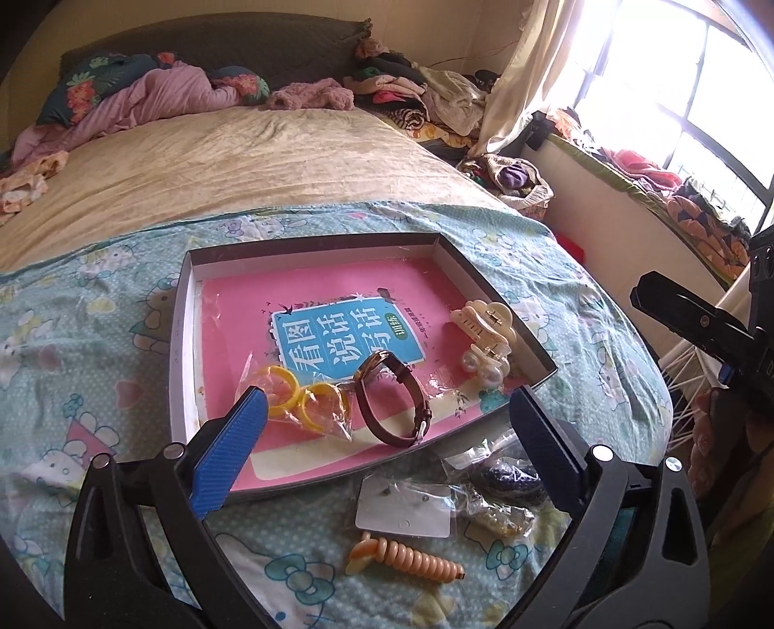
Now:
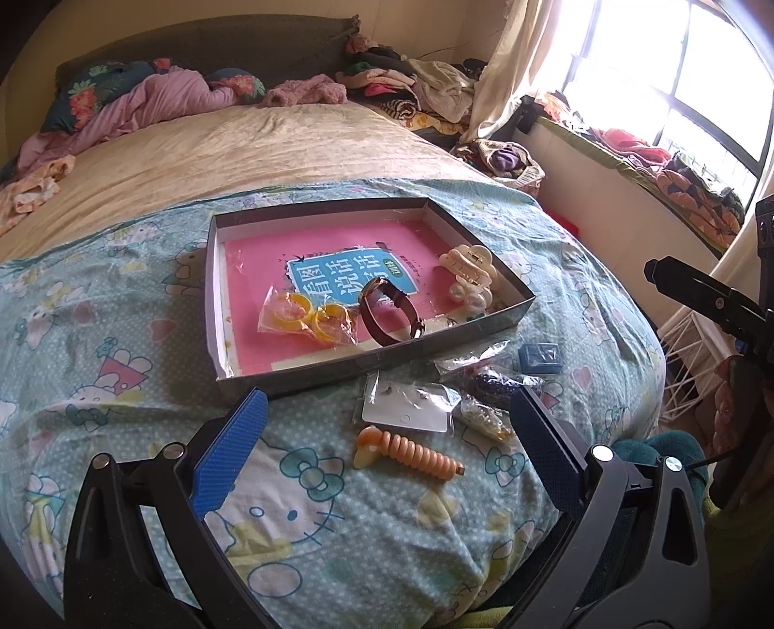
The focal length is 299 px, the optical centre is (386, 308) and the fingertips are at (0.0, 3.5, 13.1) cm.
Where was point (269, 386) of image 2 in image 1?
[249, 496]
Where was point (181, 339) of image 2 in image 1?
[149, 410]
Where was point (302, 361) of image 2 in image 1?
[285, 457]
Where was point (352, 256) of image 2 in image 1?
[349, 309]
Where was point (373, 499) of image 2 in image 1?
[366, 604]
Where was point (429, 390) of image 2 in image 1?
[432, 491]
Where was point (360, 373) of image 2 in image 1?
[354, 472]
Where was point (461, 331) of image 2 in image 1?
[474, 422]
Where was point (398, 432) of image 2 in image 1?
[396, 539]
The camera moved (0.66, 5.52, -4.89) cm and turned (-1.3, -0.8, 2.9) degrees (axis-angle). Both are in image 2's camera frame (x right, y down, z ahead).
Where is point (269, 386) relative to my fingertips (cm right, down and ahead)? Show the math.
In image 1: (249, 496)
Lens distortion: too large to triangulate
Estimated depth ≈ 18.2 cm
Right of the camera ≈ -7.7 cm
Down from the camera ≈ 5.1 cm
Offset = (right, down, depth) - fingertips = (-7.7, 5.1, 18.2) - (0.0, 3.5, 13.1) = (-7.7, 1.6, 5.1) cm
Between the fingers? no
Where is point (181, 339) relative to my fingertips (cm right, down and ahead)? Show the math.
In image 1: (149, 410)
Lens distortion: too large to triangulate
Estimated depth ≈ 21.5 cm
Right of the camera ≈ -17.9 cm
Down from the camera ≈ 2.7 cm
Offset = (right, down, depth) - fingertips = (-17.9, 2.7, 21.5) - (0.0, 3.5, 13.1) = (-17.9, -0.8, 8.4) cm
Between the fingers? no
